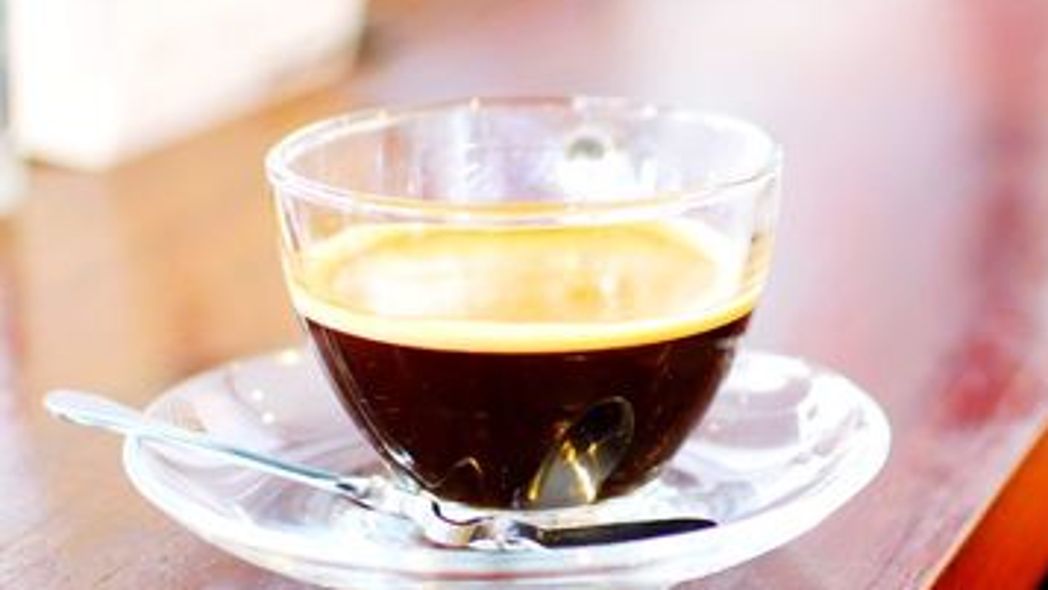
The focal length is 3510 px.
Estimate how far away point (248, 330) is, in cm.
74.8
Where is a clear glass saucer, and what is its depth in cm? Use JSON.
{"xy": [383, 556], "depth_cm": 58.4}
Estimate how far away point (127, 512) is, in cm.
63.8
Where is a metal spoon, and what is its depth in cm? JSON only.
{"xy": [368, 485], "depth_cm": 62.0}
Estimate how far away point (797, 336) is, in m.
0.747
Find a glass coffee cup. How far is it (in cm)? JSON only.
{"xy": [526, 286], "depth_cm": 61.5}
